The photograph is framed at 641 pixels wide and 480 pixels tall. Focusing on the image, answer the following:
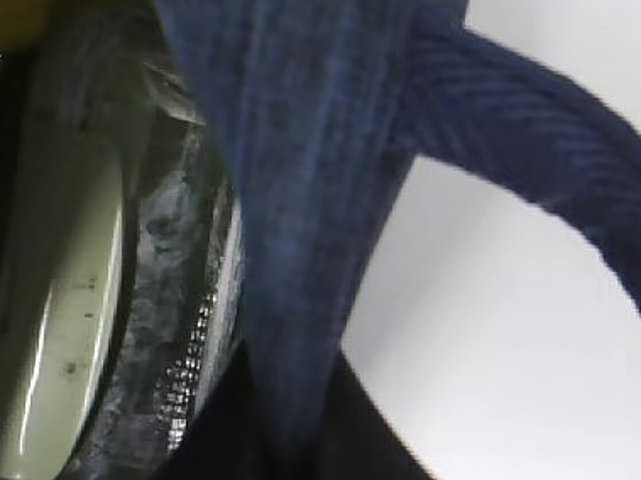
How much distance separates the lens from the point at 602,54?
0.953 feet

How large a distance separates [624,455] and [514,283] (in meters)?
0.076

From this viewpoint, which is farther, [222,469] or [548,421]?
[548,421]

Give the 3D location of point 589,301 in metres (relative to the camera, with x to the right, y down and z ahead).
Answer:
(0.096, 0.022, 0.302)

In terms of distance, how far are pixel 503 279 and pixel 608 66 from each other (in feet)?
0.270

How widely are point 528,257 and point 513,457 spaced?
7.4 centimetres

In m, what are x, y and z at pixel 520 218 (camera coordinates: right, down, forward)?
(0.071, -0.008, 0.298)

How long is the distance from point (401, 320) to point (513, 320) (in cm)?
4.0

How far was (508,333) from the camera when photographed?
12.00 inches

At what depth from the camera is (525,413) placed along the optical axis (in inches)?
12.15

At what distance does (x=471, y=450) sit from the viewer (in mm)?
311

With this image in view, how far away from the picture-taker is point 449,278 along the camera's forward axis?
0.990 feet

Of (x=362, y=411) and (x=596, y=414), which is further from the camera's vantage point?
(x=596, y=414)

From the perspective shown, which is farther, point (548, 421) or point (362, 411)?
point (548, 421)

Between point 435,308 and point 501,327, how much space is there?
0.081 feet

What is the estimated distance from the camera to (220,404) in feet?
0.322

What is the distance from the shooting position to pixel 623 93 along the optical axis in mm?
292

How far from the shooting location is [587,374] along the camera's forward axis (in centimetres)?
30.7

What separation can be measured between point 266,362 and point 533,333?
0.746 ft

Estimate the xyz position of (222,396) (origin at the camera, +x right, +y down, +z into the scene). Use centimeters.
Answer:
(-1.2, 1.9, 10.1)

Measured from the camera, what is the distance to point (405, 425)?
1.016ft
